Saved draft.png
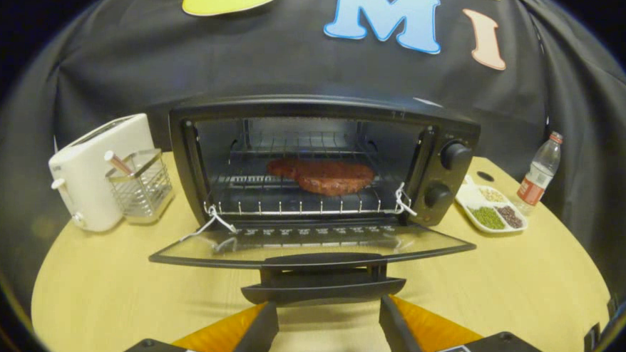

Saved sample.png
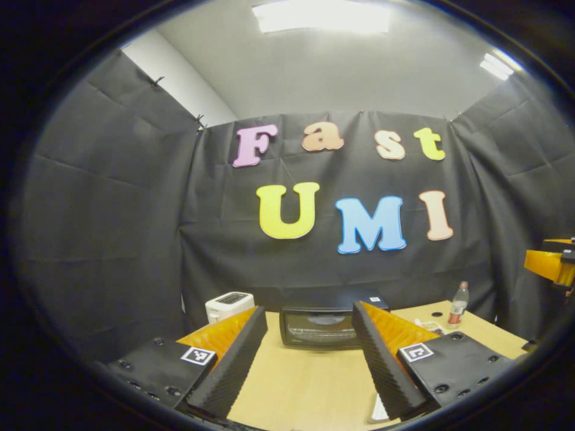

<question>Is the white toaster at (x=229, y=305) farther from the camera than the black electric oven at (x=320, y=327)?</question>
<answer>yes</answer>
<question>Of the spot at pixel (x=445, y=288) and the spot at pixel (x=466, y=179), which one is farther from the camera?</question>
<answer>Probably the spot at pixel (x=466, y=179).</answer>
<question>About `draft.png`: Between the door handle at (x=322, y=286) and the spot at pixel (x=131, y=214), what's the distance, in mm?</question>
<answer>369 millimetres</answer>
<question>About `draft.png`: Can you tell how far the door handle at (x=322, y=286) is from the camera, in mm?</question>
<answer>About 134 millimetres.</answer>
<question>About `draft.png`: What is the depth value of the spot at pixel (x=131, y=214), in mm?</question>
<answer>Maybe 303 millimetres.</answer>
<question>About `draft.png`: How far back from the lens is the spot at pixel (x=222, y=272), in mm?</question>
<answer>246 millimetres.</answer>
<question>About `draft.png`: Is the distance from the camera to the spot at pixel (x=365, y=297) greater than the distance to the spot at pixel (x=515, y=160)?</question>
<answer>no</answer>
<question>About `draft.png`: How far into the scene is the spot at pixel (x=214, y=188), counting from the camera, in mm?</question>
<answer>It's roughly 292 millimetres from the lens.</answer>
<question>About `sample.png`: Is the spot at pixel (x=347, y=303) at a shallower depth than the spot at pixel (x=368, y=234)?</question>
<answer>yes</answer>
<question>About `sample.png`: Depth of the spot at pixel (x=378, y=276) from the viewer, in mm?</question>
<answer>I'd estimate 876 millimetres.</answer>
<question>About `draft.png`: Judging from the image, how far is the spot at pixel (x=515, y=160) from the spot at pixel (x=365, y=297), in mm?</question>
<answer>The distance is about 1021 millimetres.</answer>
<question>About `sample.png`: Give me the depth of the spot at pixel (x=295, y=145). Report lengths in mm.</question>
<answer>1203 millimetres, roughly.</answer>
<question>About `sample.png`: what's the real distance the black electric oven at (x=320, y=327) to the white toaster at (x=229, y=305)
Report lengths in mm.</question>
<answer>I get 355 millimetres.</answer>
